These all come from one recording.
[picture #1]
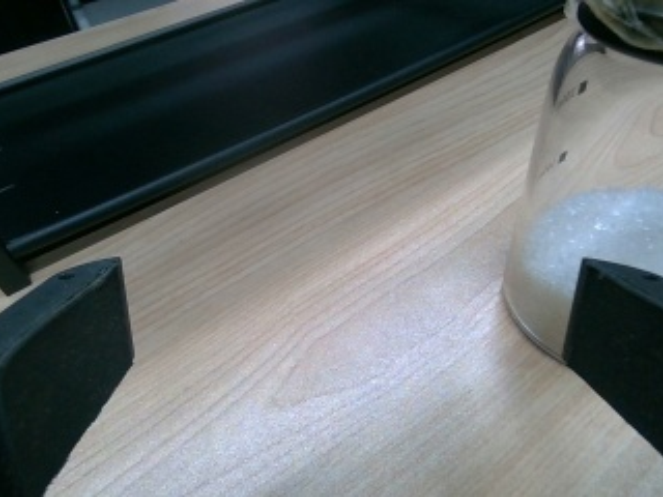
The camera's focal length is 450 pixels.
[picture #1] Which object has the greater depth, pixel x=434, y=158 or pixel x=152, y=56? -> pixel x=152, y=56
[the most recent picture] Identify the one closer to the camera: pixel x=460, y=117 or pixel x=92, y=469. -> pixel x=92, y=469
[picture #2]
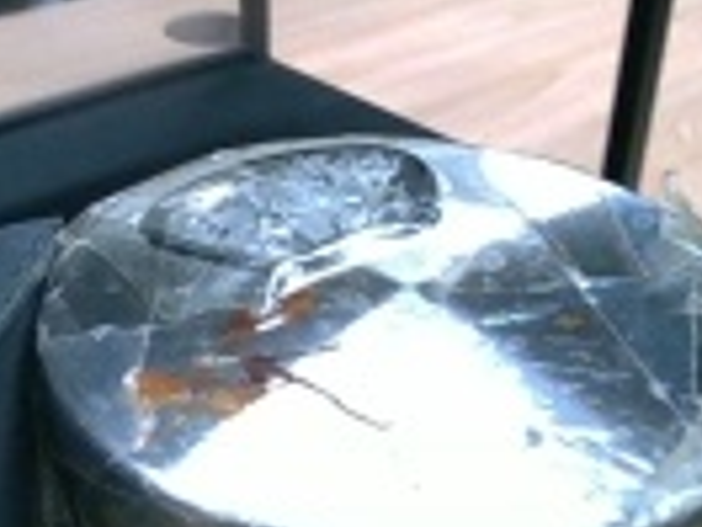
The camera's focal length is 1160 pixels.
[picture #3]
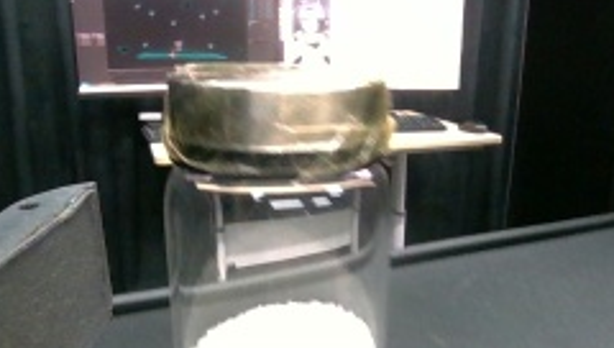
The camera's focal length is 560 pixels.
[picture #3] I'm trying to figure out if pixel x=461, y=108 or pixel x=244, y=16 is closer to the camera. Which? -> pixel x=244, y=16
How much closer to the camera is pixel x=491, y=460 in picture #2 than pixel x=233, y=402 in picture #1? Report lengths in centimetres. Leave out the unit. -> 11.3
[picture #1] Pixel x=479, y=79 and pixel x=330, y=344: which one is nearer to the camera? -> pixel x=330, y=344
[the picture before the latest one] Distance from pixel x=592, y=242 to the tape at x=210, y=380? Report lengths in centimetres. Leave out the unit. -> 3.7
